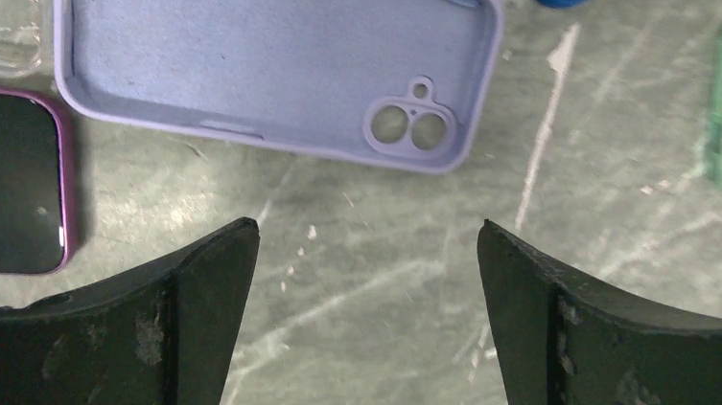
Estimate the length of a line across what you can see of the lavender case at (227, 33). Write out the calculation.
Real size ≈ 16.1 cm
Endpoints: (54, 8), (490, 73)
Size in pixels = √((490 − 54)² + (73 − 8)²) = 441 px
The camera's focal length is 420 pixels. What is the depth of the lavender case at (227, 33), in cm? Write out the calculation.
Distance from the camera = focal length × real size ÷ size in pixels = 420 × 16.1 ÷ 441 = 15.3 cm
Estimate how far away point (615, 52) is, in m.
0.185
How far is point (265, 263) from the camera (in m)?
0.187
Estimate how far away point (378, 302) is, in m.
0.206
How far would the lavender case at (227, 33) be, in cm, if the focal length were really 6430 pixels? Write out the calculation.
Distance from the camera = focal length × real size ÷ size in pixels = 6430 × 16.1 ÷ 441 = 234.7 cm
